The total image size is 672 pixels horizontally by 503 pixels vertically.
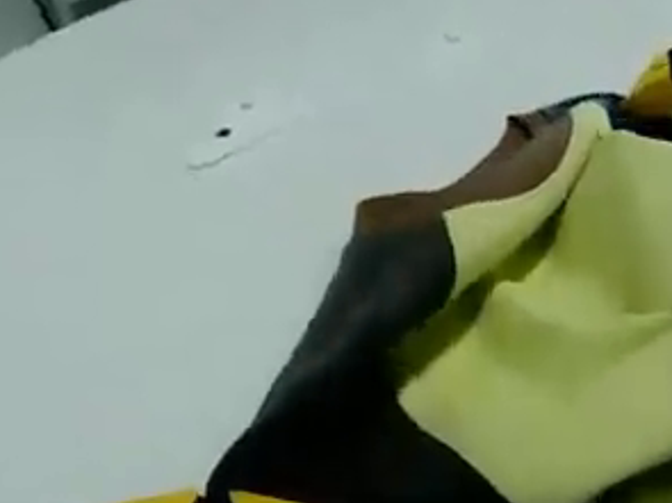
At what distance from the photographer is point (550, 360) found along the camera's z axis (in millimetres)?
145

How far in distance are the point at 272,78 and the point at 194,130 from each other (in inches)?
3.18

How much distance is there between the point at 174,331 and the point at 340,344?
72mm

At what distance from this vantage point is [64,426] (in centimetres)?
14.5

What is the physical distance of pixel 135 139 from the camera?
0.29 metres

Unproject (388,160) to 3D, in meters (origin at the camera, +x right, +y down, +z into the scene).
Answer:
(0.028, -0.046, 0.245)

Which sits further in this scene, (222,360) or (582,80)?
(582,80)

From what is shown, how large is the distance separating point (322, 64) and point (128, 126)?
149 millimetres

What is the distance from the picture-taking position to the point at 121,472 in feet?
0.44

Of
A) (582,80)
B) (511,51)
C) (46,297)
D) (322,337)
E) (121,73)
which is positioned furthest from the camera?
(121,73)

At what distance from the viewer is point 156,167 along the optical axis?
0.862ft

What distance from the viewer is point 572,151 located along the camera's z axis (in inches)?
7.51

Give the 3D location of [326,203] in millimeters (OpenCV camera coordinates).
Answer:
(-4, -22, 224)

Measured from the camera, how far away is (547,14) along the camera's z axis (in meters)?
0.43

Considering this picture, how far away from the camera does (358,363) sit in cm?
14.0

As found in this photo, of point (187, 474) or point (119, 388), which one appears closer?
point (187, 474)

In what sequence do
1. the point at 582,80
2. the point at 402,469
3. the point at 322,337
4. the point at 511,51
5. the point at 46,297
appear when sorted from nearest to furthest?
1. the point at 402,469
2. the point at 322,337
3. the point at 46,297
4. the point at 582,80
5. the point at 511,51

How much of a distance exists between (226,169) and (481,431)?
185 millimetres

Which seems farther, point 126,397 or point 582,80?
point 582,80

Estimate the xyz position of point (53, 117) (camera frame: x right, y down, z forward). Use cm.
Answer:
(-23.4, -12.1, 35.1)

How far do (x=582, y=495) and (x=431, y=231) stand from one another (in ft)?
0.31

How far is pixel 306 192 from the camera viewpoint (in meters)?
0.23

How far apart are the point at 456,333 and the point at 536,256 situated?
0.05 metres
